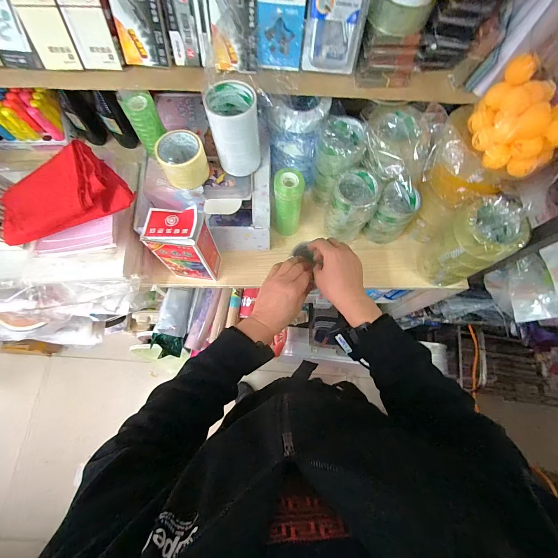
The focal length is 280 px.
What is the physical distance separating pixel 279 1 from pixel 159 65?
24.5cm

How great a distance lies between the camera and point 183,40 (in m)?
0.515

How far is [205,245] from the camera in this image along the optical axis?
1.679ft

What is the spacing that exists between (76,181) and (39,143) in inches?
15.76

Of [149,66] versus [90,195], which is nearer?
[90,195]

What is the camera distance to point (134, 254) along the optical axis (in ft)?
1.864

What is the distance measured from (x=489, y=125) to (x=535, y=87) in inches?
2.69

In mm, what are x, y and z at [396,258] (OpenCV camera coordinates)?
(272, -47, 647)

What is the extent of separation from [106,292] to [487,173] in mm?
780

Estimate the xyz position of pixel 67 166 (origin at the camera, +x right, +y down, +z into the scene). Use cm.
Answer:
(-37.4, -19.9, 49.7)

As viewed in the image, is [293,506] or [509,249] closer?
[293,506]

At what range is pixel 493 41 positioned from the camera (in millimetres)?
493

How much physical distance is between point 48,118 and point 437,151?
35.02 inches

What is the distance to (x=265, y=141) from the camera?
61.8cm

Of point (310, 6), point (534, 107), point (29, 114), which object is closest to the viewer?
point (534, 107)

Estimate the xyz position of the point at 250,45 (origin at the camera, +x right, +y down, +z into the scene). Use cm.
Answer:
(-5.1, -42.5, 50.9)

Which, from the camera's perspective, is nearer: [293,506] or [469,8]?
[293,506]

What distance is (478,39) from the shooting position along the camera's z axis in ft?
1.686

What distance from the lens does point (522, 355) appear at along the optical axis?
1299mm

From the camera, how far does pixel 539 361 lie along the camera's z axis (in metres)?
1.028

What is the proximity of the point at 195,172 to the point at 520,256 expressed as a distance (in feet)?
2.234

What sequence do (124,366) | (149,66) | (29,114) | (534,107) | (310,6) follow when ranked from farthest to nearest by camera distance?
(124,366), (29,114), (149,66), (310,6), (534,107)

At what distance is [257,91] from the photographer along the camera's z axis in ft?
1.598
